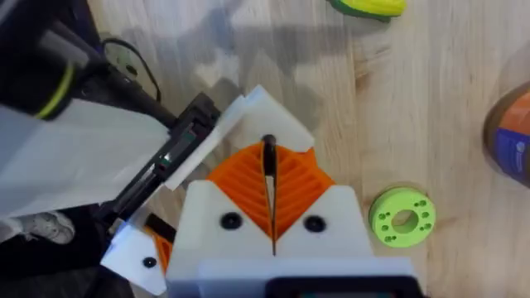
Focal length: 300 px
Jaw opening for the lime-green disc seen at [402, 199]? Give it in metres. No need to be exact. 0.09 m.
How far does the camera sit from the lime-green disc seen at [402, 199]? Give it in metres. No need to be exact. 0.41 m.
